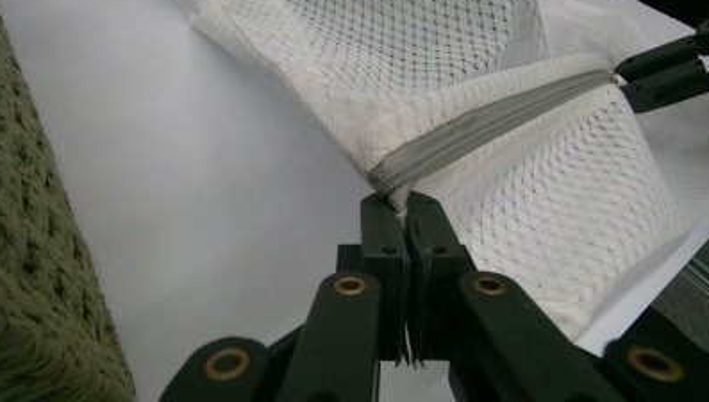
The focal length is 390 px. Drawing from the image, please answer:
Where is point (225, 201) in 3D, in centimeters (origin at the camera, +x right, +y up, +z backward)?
(-5.8, 0.0, -17.4)

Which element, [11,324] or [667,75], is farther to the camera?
[667,75]

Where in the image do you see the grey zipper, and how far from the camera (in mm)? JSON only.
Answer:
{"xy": [488, 122], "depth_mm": 155}

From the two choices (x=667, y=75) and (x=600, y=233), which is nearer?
(x=600, y=233)

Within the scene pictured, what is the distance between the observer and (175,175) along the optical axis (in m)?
0.178

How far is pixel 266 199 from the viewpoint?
0.179 metres

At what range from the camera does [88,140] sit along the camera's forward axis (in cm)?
18.3

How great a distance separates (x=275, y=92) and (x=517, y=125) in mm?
133

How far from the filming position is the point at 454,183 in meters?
0.156

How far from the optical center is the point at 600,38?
31.2cm

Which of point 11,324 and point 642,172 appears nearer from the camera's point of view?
point 11,324

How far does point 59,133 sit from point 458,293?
0.199m

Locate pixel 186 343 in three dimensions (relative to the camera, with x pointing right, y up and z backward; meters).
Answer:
(-0.059, -0.050, -0.136)

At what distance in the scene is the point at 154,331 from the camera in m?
0.137

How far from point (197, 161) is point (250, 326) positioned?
0.085 meters

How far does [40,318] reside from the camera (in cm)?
7.7

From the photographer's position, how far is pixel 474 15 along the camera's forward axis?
0.682ft

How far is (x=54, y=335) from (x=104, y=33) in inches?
8.51
